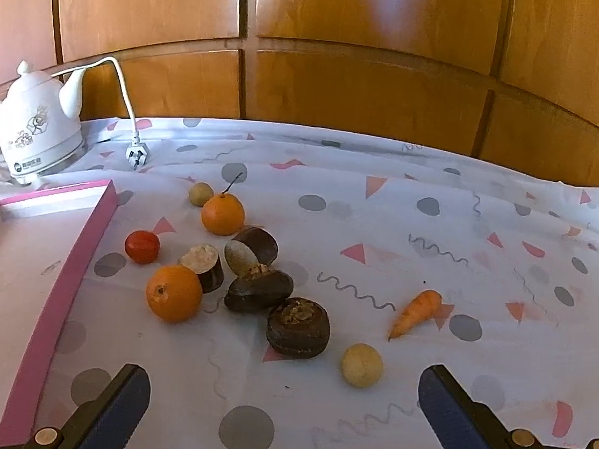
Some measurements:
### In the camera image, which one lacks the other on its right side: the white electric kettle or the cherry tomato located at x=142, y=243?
the cherry tomato

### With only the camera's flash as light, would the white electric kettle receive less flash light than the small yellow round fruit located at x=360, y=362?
yes

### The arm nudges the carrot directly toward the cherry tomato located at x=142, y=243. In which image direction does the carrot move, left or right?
left

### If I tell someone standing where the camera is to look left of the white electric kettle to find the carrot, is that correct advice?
no

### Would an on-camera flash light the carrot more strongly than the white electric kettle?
yes

